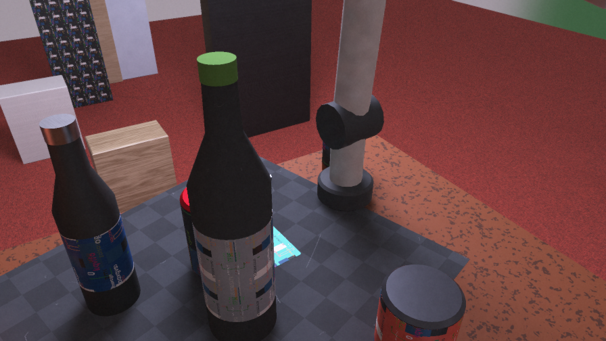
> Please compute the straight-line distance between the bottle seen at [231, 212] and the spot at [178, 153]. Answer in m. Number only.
2.154
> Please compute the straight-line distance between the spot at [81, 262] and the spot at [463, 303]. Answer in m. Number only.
0.376
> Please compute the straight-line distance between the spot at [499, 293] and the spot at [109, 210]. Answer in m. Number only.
0.454
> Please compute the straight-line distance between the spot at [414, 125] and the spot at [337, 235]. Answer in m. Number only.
2.234
